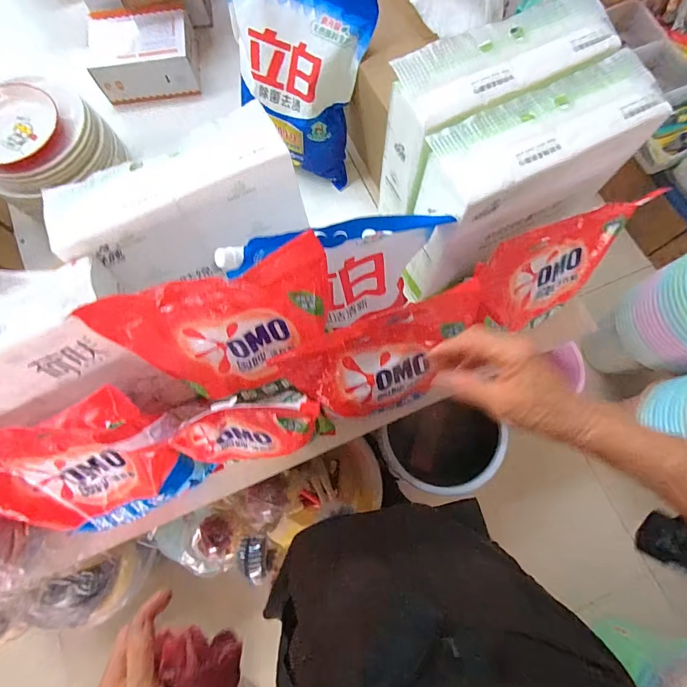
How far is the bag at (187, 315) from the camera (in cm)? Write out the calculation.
Edges: (89, 328), (324, 251)
Real size ≈ 32.4 cm
Size in the image = √((324 − 89)² + (328 − 251)²) = 247 px
Focal length ≈ 380 px
Distance from the camera = focal length × real size / size in the image = 380 × 32.4 / 247 = 49.8 cm
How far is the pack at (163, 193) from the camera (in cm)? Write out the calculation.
Edges: (59, 259), (291, 160)
Real size ≈ 35.0 cm
Size in the image = √((291 − 59)² + (259 − 160)²) = 252 px
Distance from the camera = focal length × real size / size in the image = 380 × 35.0 / 252 = 52.8 cm
